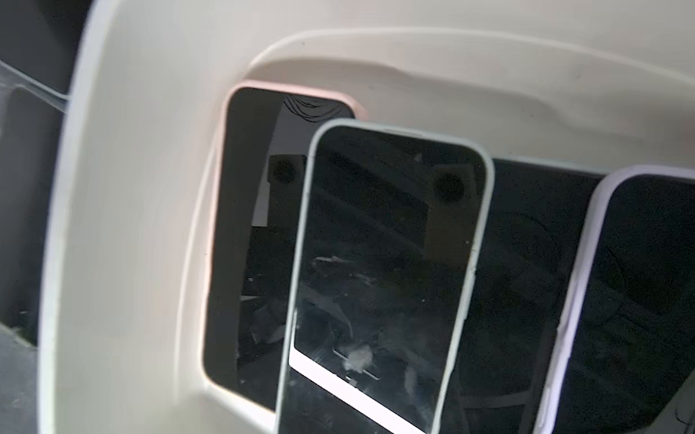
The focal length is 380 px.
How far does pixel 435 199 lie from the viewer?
0.145 m

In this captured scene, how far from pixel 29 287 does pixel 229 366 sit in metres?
0.161

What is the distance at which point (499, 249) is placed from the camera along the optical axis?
0.489 ft

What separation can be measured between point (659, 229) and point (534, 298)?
4.9 centimetres

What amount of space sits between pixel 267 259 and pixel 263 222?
0.055 ft

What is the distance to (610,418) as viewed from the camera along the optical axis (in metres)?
0.136

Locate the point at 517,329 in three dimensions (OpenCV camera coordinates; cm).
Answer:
(7.0, 4.3, 14.6)

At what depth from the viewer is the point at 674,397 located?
0.432 ft

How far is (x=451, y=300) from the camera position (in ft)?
0.480

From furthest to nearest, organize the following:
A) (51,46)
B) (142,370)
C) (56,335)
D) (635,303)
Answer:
(51,46) → (142,370) → (56,335) → (635,303)

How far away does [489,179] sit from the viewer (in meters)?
0.140

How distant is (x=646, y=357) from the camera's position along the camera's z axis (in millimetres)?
132

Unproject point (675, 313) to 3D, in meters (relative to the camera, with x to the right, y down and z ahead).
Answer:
(0.121, 0.033, 0.130)

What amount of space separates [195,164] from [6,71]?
0.159 m

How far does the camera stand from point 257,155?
0.609 feet

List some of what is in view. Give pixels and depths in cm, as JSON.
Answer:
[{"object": "overlapping phones", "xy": [380, 300], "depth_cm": 15.2}]

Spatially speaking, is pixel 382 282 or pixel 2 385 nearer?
pixel 382 282

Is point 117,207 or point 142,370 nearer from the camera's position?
point 117,207
